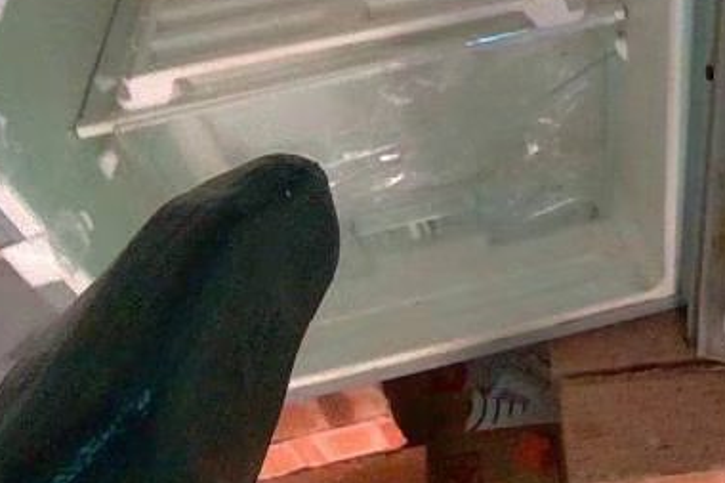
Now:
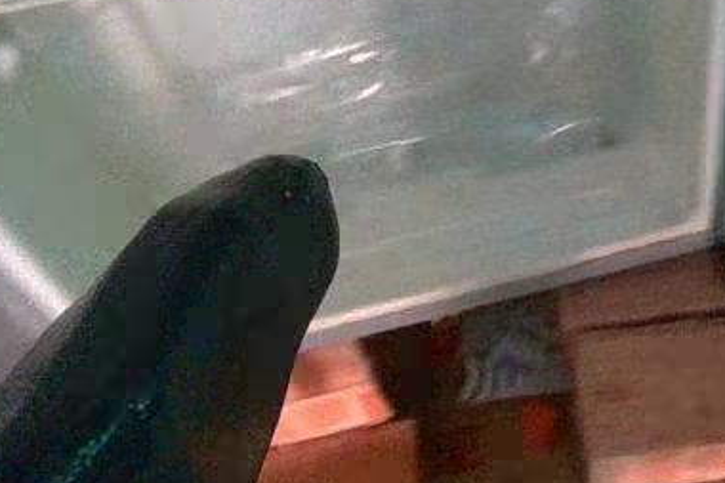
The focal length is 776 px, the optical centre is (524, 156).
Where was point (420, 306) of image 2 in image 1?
[432, 355]
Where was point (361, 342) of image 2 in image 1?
[383, 384]
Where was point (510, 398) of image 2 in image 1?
[509, 427]
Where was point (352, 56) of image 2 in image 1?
[380, 156]
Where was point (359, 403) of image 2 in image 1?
[380, 432]
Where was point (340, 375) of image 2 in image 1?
[365, 409]
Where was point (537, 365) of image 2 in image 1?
[532, 397]
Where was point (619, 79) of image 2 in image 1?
[600, 167]
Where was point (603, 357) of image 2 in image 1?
[584, 400]
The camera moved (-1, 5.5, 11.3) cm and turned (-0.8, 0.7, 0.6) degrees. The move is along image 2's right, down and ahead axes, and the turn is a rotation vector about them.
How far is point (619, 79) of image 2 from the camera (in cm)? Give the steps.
In image 1: (600, 167)
Lens distortion: small
With the camera's turn undone = (600, 167) rotated by (0.8, -0.7, -0.6) degrees = (590, 155)
Shift in y = 155 − 79 = 76 px
Pixels from centre = 155 − 156 = -1 px
Depth = (focal length × move down − pixels from centre × move ahead) / shift = (776 × 5.5 − (-1) × 11.3) / 76 = (4268 − (-11.3)) / 76 = 4279.3 / 76 = 56.3 cm
